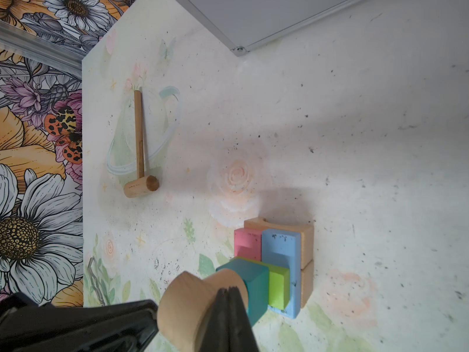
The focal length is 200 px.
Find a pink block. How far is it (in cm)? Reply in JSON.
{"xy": [246, 236], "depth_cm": 17.7}
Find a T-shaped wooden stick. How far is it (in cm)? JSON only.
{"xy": [142, 186], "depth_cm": 31.8}
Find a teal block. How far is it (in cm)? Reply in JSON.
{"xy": [253, 273], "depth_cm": 13.9}
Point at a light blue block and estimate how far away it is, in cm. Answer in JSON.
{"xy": [281, 243], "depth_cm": 15.7}
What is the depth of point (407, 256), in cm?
14.5
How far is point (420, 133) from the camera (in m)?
0.140
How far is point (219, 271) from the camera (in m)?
0.128
